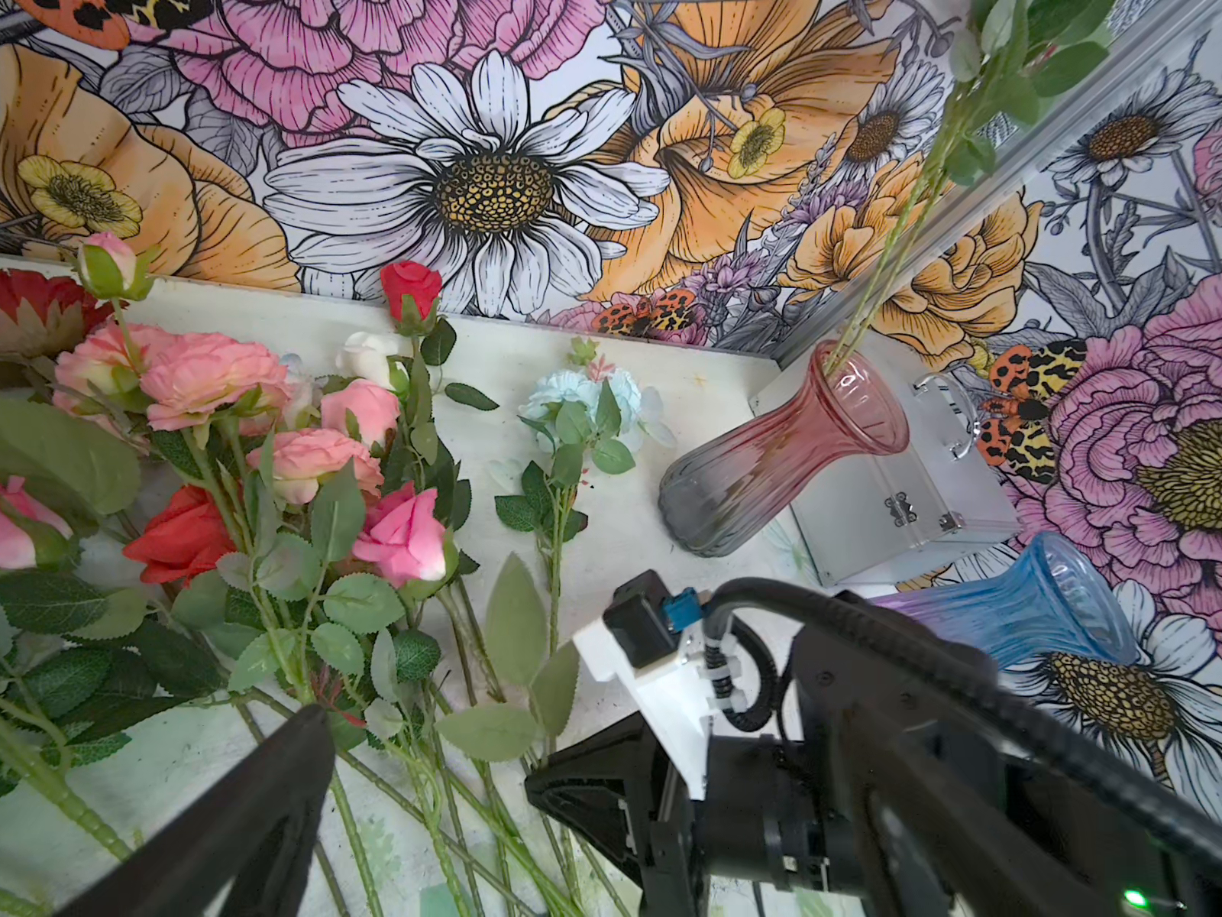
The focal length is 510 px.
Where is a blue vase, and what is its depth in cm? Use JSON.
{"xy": [1042, 609], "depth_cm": 40.0}
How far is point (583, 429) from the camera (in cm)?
47.7
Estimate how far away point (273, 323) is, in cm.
43.0
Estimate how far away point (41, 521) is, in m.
0.269
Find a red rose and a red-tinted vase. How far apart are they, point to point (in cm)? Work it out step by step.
Red rose: pixel (182, 542), depth: about 28.8 cm
Red-tinted vase: pixel (726, 488), depth: about 47.2 cm
Difference across the image: about 35.4 cm
Depth difference = 47.2 - 28.8 = 18.4 cm
Distance = sqrt(difference across the image^2 + depth difference^2) = sqrt(35.4^2 + 18.4^2) = 39.9 cm
